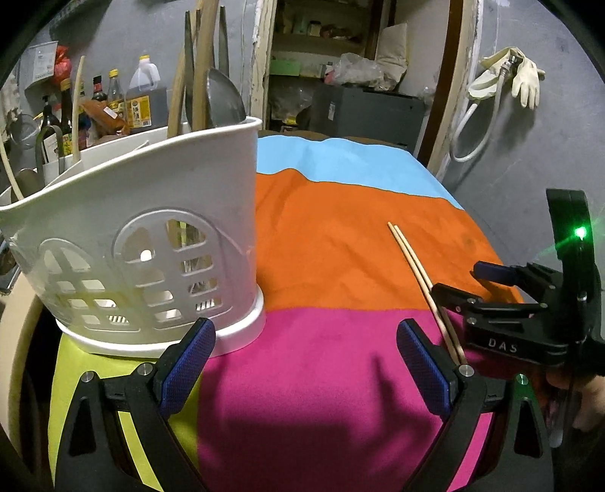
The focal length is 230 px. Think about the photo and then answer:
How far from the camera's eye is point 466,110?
0.557m

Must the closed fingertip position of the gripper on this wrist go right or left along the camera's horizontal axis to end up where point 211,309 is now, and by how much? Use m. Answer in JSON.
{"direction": "left", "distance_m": 0.048}

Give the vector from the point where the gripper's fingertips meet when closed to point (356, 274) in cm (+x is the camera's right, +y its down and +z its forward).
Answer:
(4.6, -1.9, 6.7)

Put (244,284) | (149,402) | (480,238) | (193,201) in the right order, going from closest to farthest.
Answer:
(149,402) < (193,201) < (244,284) < (480,238)

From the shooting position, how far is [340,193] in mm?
286

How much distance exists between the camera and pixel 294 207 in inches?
9.73

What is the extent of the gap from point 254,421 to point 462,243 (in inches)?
11.78

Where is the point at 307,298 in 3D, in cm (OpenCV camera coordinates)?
(0.3, 3.3, 17.3)

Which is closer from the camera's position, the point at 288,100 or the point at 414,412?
the point at 414,412

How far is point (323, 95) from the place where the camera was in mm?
1060

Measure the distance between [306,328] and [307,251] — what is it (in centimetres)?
7.6

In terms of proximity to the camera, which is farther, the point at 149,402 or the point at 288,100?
the point at 288,100

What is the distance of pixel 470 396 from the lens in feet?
0.160

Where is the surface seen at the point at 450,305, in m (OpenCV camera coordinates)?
(0.119, 0.041, 0.158)

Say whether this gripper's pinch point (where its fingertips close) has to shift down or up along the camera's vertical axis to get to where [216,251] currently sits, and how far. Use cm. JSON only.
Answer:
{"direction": "up", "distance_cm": 3.6}

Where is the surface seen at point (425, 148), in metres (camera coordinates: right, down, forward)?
(0.520, -0.456, 0.817)

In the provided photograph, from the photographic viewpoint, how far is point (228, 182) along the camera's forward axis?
8.0cm

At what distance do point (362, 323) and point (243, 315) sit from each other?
86 millimetres

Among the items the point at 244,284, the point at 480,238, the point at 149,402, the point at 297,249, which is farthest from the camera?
the point at 480,238

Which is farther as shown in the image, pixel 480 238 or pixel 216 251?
pixel 480 238

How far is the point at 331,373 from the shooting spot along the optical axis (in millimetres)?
133

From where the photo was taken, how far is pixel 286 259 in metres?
0.200

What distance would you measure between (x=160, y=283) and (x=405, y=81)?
165.4 cm

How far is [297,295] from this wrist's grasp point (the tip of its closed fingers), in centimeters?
4.5

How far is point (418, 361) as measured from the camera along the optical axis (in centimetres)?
8.2

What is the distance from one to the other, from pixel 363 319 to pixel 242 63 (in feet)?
2.298

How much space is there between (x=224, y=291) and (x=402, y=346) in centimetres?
9.3
